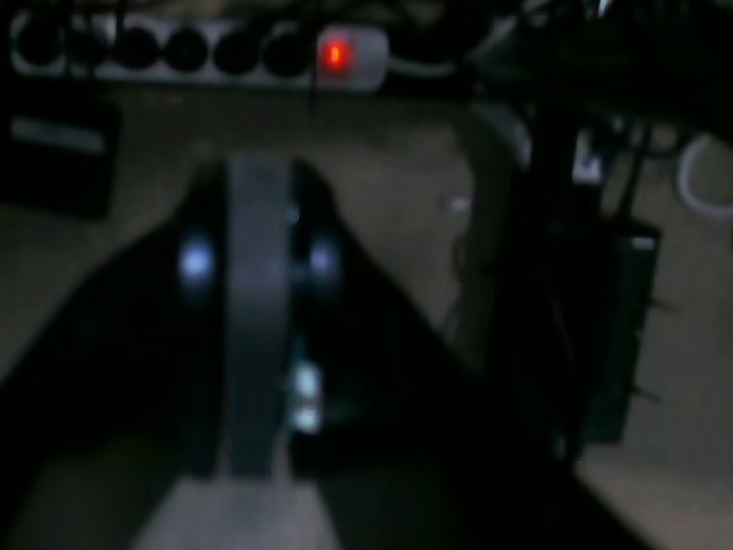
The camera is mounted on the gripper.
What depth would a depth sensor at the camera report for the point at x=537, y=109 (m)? around 0.66 m
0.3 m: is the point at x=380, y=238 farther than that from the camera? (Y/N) Y
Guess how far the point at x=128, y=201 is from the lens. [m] around 0.74 m
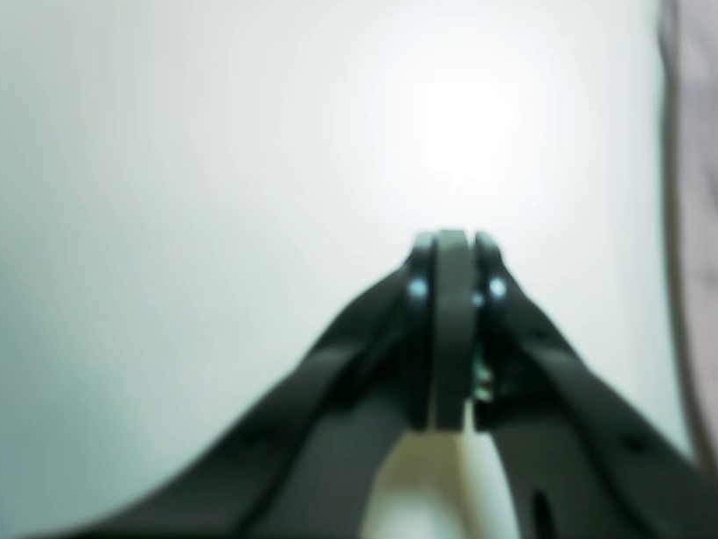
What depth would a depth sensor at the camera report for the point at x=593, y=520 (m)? around 0.06 m
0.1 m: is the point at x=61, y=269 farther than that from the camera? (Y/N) Y
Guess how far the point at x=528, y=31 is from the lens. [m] around 0.17 m
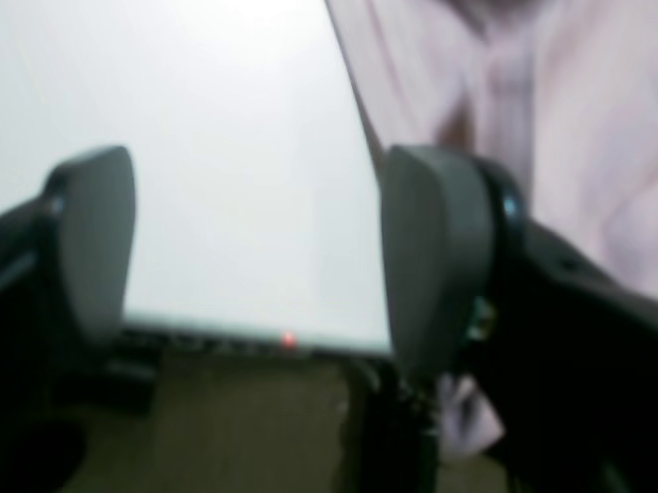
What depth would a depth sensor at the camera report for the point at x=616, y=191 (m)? around 0.23 m
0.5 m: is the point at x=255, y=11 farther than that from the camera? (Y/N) N
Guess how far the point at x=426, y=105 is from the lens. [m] around 0.21 m
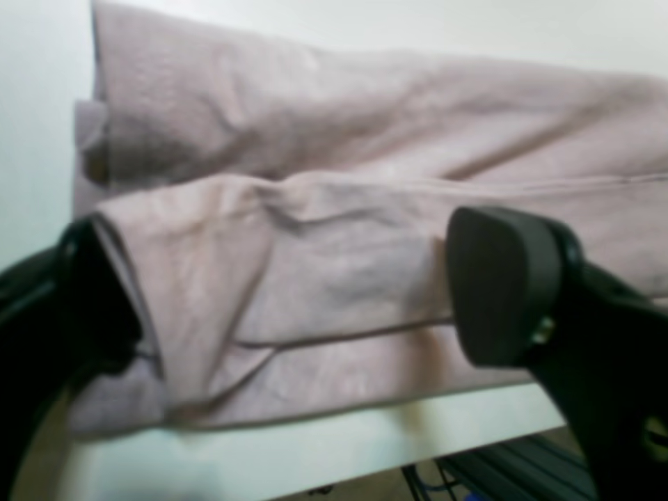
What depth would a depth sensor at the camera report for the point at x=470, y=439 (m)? around 0.16 m
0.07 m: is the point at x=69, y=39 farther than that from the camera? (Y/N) Y
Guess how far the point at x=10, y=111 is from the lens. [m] around 0.10 m
